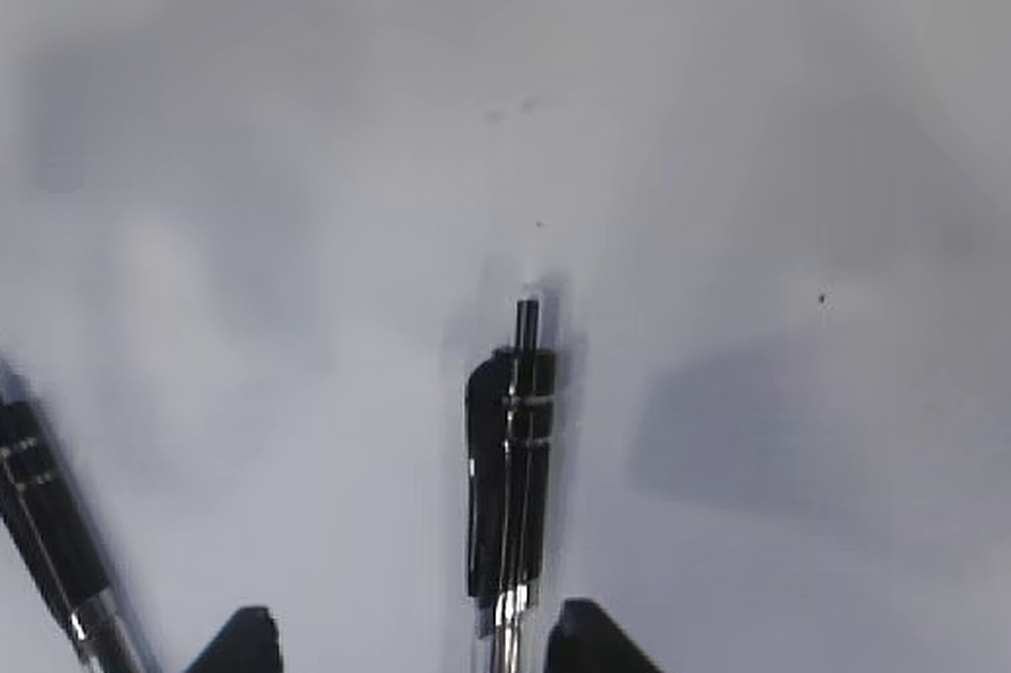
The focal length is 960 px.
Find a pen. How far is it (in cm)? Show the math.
Pixel: (14, 463)
Edge pixels: (26, 563), (87, 533)
Size in pixels = sqrt((87 - 26)^2 + (563 - 533)^2) = 68 px
True size: about 1.4 cm
Depth = focal length * true size / size in pixels = 960 * 1.4 / 68 = 19.8 cm
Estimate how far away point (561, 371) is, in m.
0.18
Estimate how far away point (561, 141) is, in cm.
16.8
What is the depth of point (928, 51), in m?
0.15
